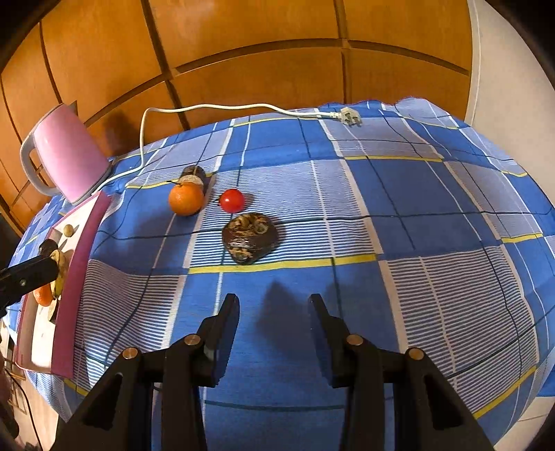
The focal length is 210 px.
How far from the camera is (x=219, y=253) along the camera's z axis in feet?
0.628

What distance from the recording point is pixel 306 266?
0.168 m

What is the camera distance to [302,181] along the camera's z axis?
23.7cm

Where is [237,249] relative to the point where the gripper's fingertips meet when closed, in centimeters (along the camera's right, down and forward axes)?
(-2.9, -3.0, 3.9)

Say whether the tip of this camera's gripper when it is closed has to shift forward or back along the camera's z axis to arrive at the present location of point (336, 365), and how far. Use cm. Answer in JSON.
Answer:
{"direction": "back", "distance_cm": 6.4}

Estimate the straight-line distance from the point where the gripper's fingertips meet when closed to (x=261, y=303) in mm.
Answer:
28

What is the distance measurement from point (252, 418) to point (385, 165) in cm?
29.8

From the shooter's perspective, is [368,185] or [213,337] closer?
[213,337]

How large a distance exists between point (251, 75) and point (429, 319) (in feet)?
1.619

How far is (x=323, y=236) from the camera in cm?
18.3

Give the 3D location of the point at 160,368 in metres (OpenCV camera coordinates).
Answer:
(-0.043, 0.048, 0.062)

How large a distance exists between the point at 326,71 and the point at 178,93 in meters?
0.334

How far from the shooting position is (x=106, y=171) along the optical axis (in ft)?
1.198

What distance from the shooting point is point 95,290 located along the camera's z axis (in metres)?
0.155

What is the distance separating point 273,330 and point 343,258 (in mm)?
79

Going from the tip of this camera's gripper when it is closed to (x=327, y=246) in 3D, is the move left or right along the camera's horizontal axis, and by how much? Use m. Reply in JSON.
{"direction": "right", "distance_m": 0.045}

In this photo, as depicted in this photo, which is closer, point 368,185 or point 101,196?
point 368,185

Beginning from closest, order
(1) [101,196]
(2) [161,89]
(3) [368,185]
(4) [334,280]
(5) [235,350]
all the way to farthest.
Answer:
(5) [235,350]
(4) [334,280]
(3) [368,185]
(1) [101,196]
(2) [161,89]

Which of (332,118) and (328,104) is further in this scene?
(328,104)

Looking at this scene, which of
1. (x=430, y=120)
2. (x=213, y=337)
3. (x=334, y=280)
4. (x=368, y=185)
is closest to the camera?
(x=213, y=337)

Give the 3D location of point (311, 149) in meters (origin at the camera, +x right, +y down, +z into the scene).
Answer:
(0.054, -0.131, 0.278)

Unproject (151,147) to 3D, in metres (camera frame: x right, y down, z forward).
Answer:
(-0.288, -0.225, 0.410)

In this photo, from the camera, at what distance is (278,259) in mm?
176

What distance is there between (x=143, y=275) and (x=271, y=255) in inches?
5.23

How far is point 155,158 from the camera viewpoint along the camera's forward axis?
0.361 meters

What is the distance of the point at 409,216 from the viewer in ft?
0.599
